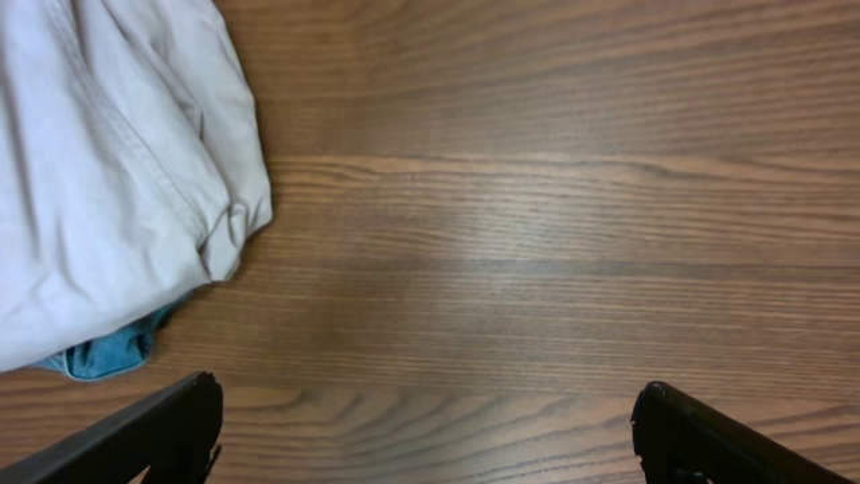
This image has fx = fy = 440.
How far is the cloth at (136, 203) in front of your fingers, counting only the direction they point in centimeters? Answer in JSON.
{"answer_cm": 14.2}

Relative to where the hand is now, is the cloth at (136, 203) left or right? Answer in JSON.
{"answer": "left"}

